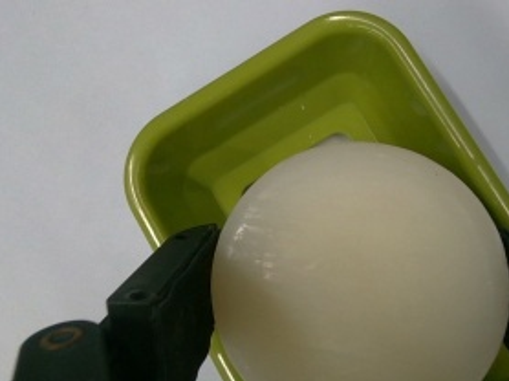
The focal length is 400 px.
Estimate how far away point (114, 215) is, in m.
0.151
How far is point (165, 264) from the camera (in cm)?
7.4
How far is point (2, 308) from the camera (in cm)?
15.3
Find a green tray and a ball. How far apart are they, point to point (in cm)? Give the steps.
Green tray: pixel (337, 81), depth ≈ 12.9 cm
Ball: pixel (361, 272), depth ≈ 7.7 cm
Offset in the image plane ≈ 5.5 cm
Depth offset = 12.9 - 7.7 = 5.2 cm
Distance = sqrt(offset in the image plane^2 + depth offset^2) = sqrt(5.5^2 + 5.2^2) = 7.6 cm
